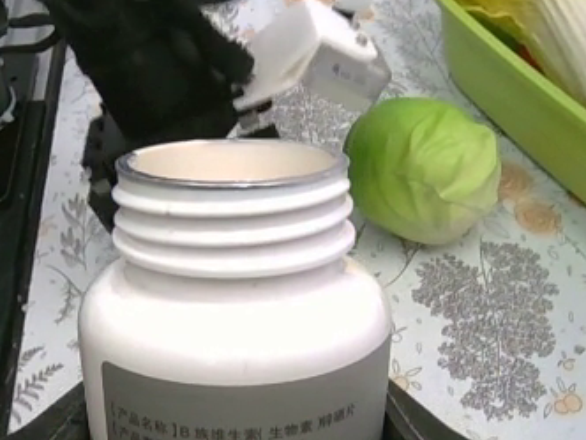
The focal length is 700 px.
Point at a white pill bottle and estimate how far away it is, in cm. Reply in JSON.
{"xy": [237, 334], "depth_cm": 9.2}
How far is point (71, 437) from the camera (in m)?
0.108
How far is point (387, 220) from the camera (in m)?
0.426
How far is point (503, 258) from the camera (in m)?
0.452
